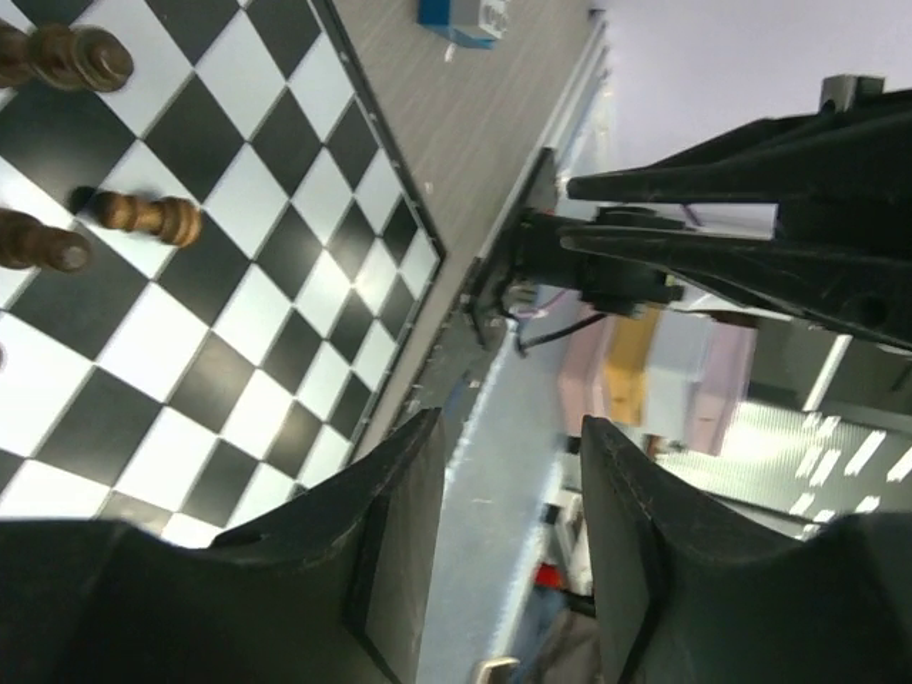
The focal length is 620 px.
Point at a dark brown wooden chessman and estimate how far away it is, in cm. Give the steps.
Pixel: (14, 242)
Opposite edges: (23, 268), (36, 219)
Size in the image = √((36 - 23)² + (268 - 219)²) = 51 px
Physical size ≈ 1.3 cm
Distance = focal length × physical size / size in the image = 620 × 1.3 / 51 = 15.8 cm
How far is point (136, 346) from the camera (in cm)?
20.2
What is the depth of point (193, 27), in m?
0.197
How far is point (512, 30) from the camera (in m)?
0.467
